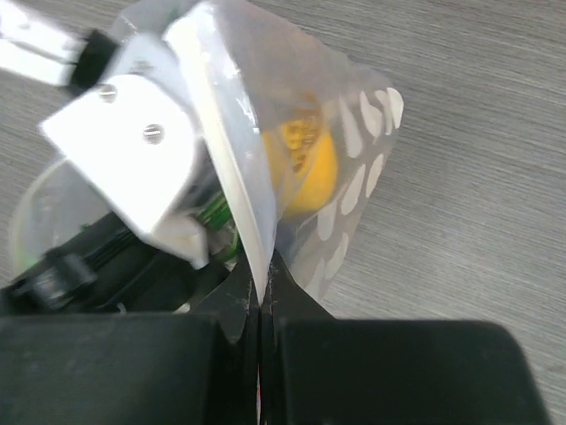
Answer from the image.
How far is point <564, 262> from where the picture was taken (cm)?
29.3 centimetres

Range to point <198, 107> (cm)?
9.6 centimetres

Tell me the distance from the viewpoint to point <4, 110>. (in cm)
38.0 centimetres

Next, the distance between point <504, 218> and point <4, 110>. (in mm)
462 millimetres

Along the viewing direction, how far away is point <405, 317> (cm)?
31.9 centimetres

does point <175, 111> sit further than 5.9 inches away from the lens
no

